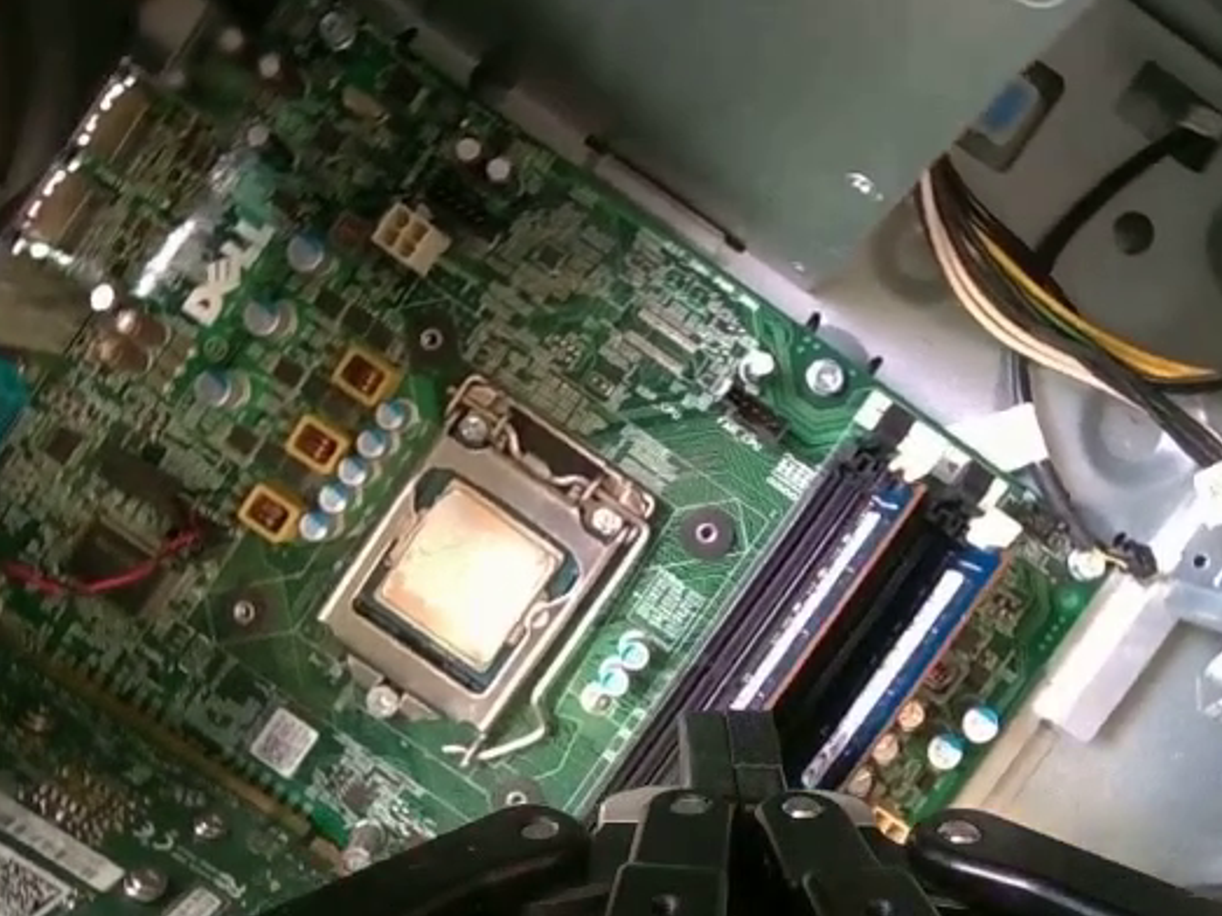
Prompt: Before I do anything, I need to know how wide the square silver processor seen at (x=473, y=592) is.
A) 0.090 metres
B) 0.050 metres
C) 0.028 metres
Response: B

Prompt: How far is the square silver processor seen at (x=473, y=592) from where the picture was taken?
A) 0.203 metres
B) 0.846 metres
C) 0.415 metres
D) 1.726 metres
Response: A

